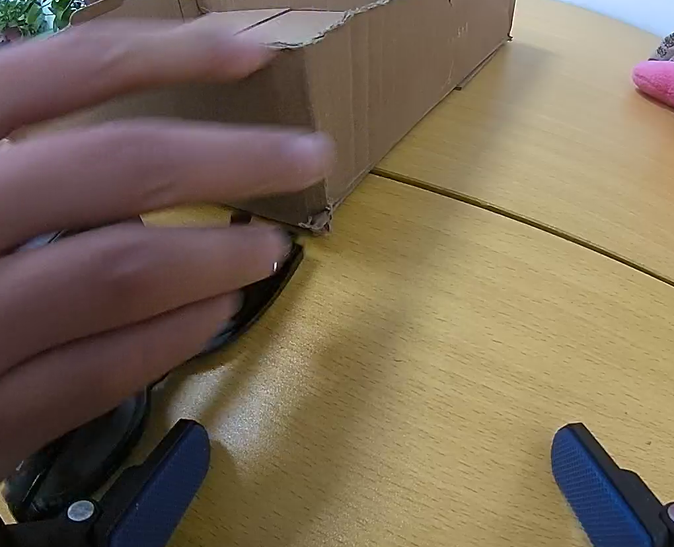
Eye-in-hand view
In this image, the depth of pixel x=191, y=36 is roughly 0.087 m.
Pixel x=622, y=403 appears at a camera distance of 0.105 m.
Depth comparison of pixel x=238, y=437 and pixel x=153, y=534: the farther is pixel x=238, y=437.
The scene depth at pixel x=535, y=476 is 0.095 m.
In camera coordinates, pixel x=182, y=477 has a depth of 0.090 m.
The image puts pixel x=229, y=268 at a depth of 0.091 m.
